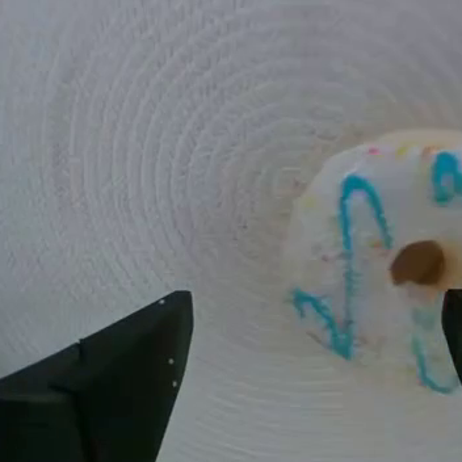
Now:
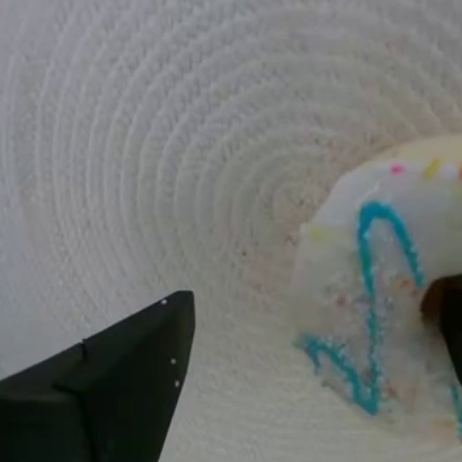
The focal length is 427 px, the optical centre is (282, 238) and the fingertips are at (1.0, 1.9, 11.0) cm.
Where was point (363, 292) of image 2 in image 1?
[342, 251]
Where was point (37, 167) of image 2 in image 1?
[71, 144]
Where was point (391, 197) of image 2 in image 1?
[368, 172]
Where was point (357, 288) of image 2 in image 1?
[338, 247]
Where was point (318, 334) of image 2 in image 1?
[304, 287]
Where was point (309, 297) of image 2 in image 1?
[297, 255]
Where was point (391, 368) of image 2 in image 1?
[363, 317]
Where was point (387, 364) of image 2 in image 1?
[360, 314]
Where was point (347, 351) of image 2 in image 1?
[327, 301]
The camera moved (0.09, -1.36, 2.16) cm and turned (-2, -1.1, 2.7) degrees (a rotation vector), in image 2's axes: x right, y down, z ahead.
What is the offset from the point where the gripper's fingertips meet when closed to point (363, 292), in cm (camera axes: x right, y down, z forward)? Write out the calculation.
Same point in image 1: (342, 251)
Lens distortion: small
With the camera's turn undone = (342, 251) rotated by (2, 1.1, -2.7) degrees = (351, 233)
Shift in y = 233 - 292 = -59 px
Pixels from centre = 233 - 238 = -5 px
Depth = (focal length · move down - pixels from centre · move ahead) / shift = (427 · (-1.36) - (-5) · 2.16) / (-59) = (-580.72 - (-10.8)) / (-59) = -569.92 / (-59) = 9.7 cm
Right of the camera = (x - centre x) · depth / focal length = (363 - 282) · 9.7 / 427 = 1.8 cm
Down from the camera = (y - centre y) · depth / focal length = (292 - 238) · 9.7 / 427 = 1.2 cm
Offset = (right, down, depth) - fingertips = (1.8, 1.2, 9.7) - (1.0, 1.9, 11.0) = (0.8, -0.7, -1.3) cm
Is that point where the fingertips would close? maybe
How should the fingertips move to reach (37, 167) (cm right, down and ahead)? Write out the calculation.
Same point in image 1: (71, 144)
Lens distortion: small
With the camera's turn undone = (71, 144) rotated by (2, 1.1, -2.7) degrees = (75, 139)
Shift in x = 75 - 37 = 38 px
Pixels from centre = 75 - 282 = -207 px
Depth = (focal length · move right - pixels from centre · move ahead) / shift = (427 · 0.09 - (-207) · 2.16) / 38 = (38.43 - (-447.12)) / 38 = 485.55 / 38 = 12.8 cm
Right of the camera = (x - centre x) · depth / focal length = (37 - 282) · 12.8 / 427 = -7.3 cm
Down from the camera = (y - centre y) · depth / focal length = (167 - 238) · 12.8 / 427 = -2.1 cm
Offset = (right, down, depth) - fingertips = (-7.3, -2.1, 12.8) - (1.0, 1.9, 11.0) = (-8.3, -4.0, 1.8) cm
Is that point where the fingertips would close? no
